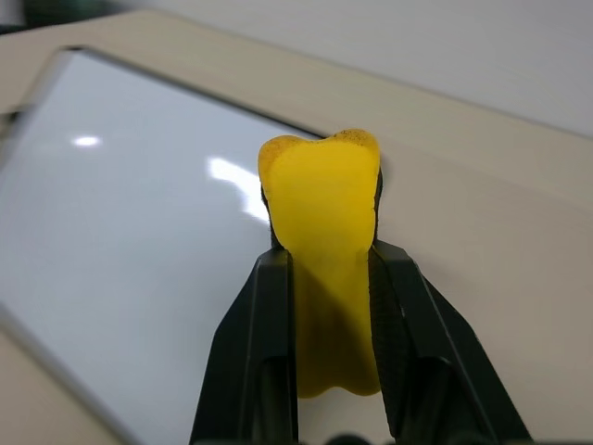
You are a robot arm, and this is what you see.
depth of the surface at 368,193
Measure in millimetres.

97 millimeters.

Say the depth of the surface at 378,270. Measure in millimetres.

85 millimeters.

How far does the surface at 277,244 lie from the point of view of this shot, in millimetres?

99 millimeters.

